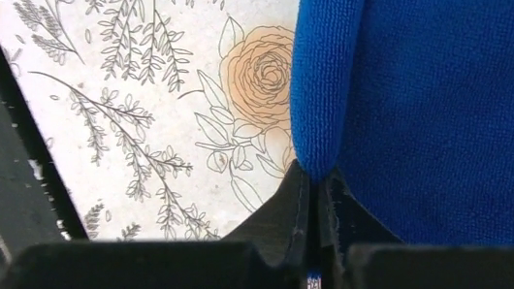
<question>In this picture, the royal blue towel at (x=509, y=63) is left of the gripper or right?</question>
<answer>right</answer>
<question>How far forward, along the gripper's axis, is the royal blue towel from the tips of the jaws (millimeters)? Spell it out.</question>
<answer>fifteen millimetres</answer>
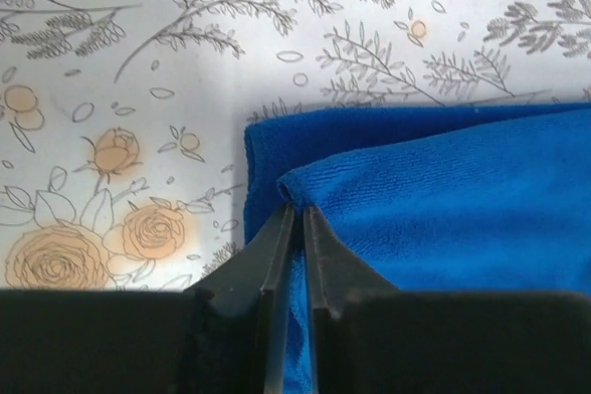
<question>In this picture, the blue towel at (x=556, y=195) is left of the gripper or right?</question>
<answer>right</answer>
<question>How far forward, along the gripper's axis, is the blue towel from the tips of the jaws (millimeters)? Spell it out.</question>
<answer>sixty-one millimetres</answer>
